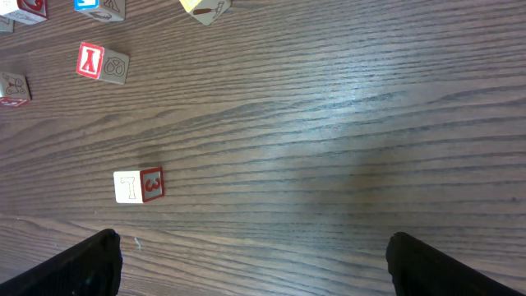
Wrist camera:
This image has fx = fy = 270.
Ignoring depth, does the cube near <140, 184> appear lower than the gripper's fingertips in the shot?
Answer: no
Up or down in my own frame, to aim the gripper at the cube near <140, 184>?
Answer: down
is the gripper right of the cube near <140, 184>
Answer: yes
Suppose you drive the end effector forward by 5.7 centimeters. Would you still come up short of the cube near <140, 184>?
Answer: yes
